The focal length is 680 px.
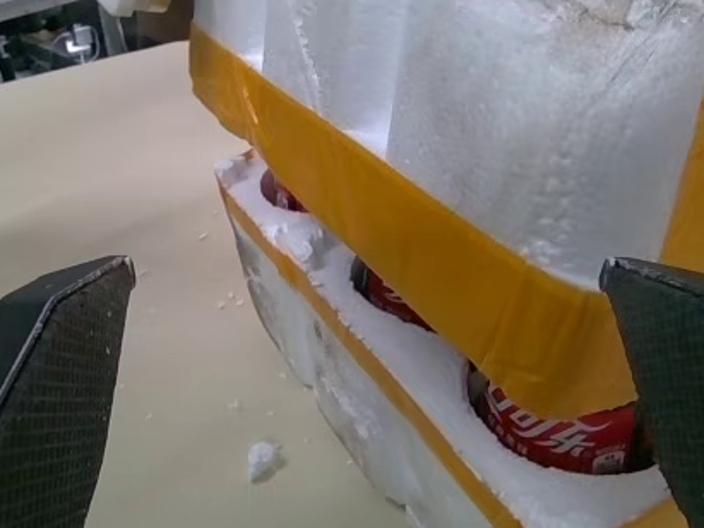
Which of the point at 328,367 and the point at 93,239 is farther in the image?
the point at 93,239

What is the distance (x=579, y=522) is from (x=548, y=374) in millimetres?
72

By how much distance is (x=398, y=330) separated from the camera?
0.826ft

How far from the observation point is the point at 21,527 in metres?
0.061

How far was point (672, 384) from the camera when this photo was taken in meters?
0.089

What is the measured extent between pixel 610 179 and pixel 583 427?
0.108 meters

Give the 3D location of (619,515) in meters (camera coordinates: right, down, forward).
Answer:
(0.070, 0.066, 0.188)

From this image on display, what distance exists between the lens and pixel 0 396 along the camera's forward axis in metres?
0.059

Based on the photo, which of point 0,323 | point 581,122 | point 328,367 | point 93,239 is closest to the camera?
point 0,323

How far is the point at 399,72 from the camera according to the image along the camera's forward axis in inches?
6.53

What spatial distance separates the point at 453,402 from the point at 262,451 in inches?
4.95

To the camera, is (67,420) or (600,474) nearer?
(67,420)

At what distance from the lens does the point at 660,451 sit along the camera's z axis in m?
0.093

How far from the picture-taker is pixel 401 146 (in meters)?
0.170

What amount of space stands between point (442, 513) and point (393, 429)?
0.111 feet

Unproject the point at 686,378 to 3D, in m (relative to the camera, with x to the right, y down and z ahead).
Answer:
(0.040, 0.014, 0.086)

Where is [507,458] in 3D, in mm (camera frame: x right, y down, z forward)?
(45, 56, 204)

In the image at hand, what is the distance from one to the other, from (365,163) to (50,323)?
0.420ft

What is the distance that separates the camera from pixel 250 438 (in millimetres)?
327

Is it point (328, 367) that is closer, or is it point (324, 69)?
point (324, 69)

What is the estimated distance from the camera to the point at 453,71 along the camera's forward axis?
0.472ft

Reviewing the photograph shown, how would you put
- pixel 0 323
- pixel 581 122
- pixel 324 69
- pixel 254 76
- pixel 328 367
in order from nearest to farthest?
pixel 0 323, pixel 581 122, pixel 324 69, pixel 254 76, pixel 328 367

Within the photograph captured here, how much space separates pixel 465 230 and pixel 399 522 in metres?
0.183
